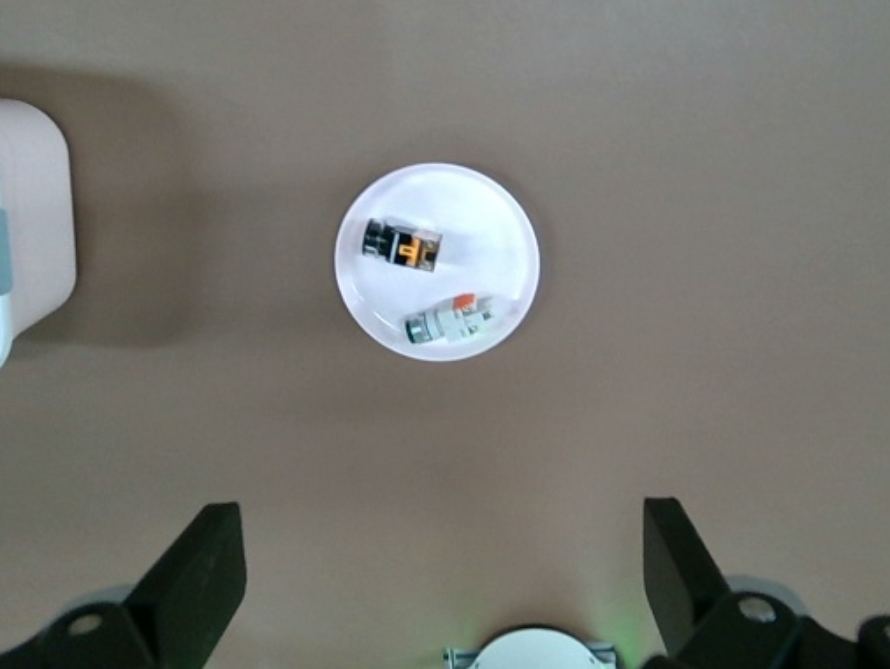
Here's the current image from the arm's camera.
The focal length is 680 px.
the small pale pink plate width across ... 18.7 cm
sensor-to-orange switch distance ... 59.2 cm
viewer distance to the white lidded box ... 49.8 cm
the small pale pink plate observed depth ... 61.4 cm
